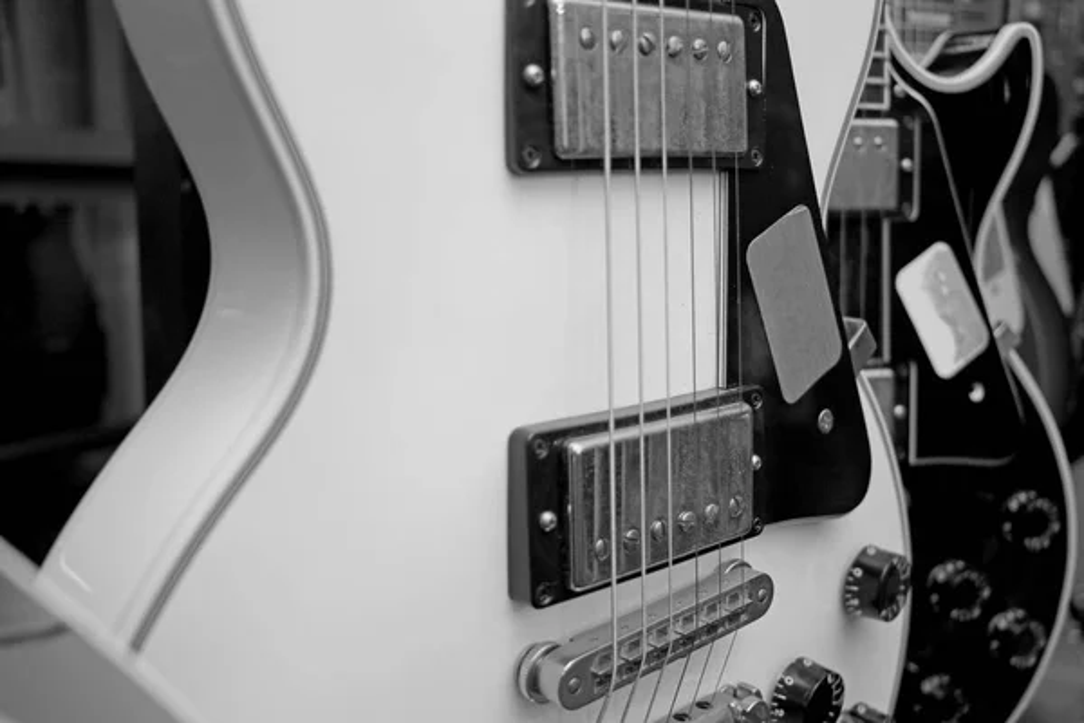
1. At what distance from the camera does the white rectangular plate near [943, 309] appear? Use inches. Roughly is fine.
Somewhere near 27 in.
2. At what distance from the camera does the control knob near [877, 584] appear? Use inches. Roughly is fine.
Somewhere near 23 in.
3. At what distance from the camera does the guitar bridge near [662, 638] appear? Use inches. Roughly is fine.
Somewhere near 20 in.
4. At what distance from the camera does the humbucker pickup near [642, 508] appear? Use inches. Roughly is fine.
Somewhere near 19 in.
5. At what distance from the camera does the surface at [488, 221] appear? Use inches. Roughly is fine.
Somewhere near 18 in.
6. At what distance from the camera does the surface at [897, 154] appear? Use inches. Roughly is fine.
Somewhere near 26 in.
